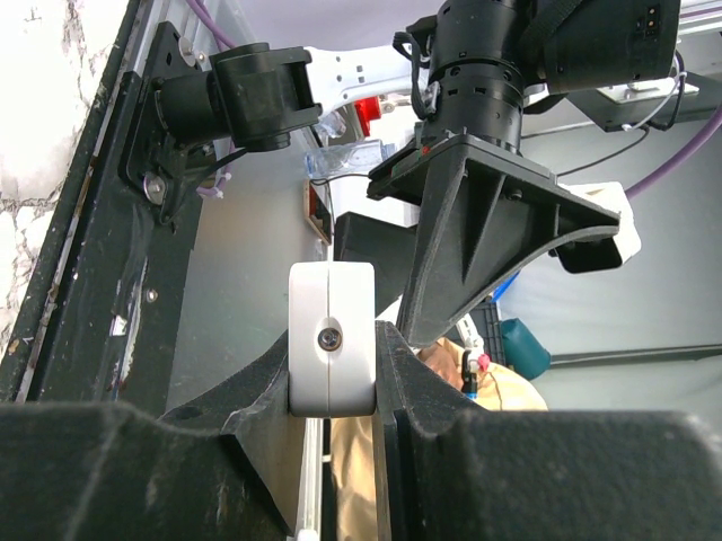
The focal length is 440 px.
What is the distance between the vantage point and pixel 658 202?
2.590 m

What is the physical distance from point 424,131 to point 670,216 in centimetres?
290.2

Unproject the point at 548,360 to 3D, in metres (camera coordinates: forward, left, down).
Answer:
(2.266, -0.952, 0.434)

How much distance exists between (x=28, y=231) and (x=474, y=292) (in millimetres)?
280

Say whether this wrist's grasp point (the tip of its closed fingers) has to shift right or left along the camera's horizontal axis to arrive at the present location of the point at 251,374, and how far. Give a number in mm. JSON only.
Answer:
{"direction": "left", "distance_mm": 19}

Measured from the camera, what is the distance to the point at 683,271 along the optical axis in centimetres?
241.3

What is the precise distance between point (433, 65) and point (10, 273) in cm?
28.2

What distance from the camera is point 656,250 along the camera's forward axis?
2.478 m

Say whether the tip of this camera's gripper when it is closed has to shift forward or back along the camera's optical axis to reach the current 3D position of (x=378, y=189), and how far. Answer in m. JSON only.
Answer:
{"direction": "forward", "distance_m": 0.096}

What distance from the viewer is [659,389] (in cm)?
223.1

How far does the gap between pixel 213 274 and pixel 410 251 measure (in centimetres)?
29.5

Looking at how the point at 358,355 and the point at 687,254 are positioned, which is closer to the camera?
the point at 358,355

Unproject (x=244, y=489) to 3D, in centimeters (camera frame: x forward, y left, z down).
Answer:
(6.5, 1.8, 3.1)

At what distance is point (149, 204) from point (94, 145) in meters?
0.065

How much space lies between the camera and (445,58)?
0.802ft

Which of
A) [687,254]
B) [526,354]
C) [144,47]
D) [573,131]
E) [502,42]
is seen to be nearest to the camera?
[502,42]

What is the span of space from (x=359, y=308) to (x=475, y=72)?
0.619 feet

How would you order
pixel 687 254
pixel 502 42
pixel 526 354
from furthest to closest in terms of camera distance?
pixel 687 254
pixel 526 354
pixel 502 42

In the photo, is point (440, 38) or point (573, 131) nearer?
point (440, 38)

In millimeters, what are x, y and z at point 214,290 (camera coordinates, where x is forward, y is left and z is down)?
(494, 167, 16)

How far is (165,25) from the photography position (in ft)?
1.442

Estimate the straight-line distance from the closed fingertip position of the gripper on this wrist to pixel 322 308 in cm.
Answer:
5.5

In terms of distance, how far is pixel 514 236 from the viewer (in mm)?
202

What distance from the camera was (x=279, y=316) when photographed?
668mm

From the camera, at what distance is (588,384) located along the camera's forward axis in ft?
7.498

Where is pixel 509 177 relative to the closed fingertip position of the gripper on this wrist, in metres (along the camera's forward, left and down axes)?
(0.034, -0.067, -0.060)

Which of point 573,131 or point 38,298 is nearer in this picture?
point 38,298
